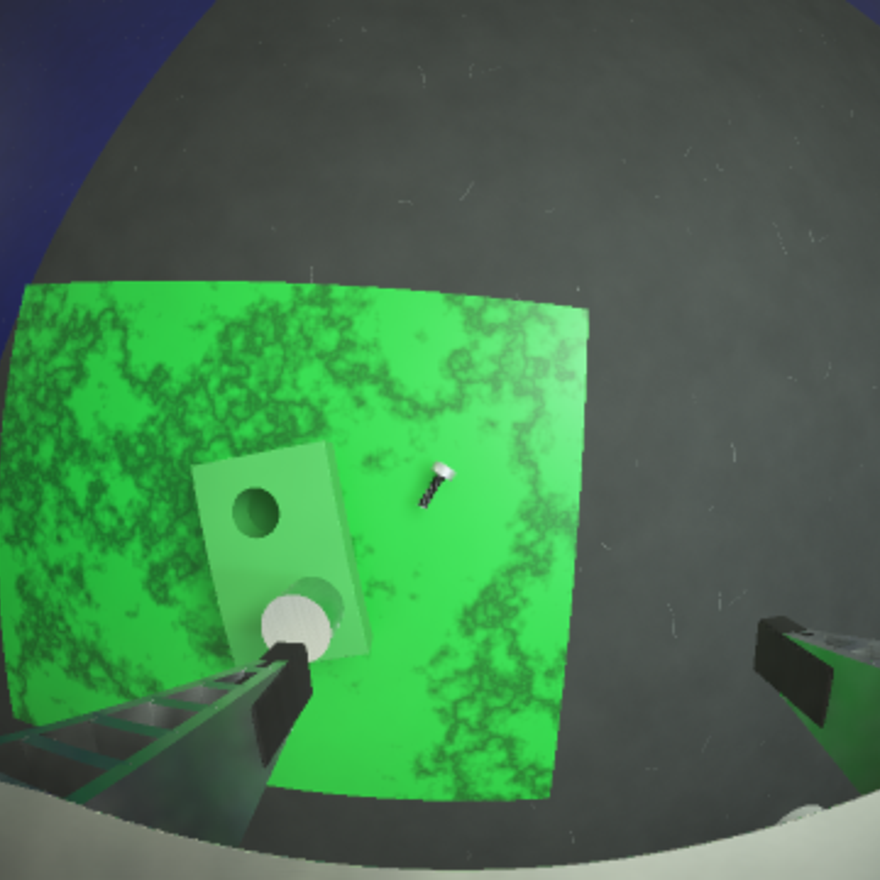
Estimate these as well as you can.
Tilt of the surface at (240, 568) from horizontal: 0°
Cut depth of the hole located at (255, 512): 3.2 centimeters
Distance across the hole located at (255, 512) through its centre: 3.0 centimeters
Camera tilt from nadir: 4°
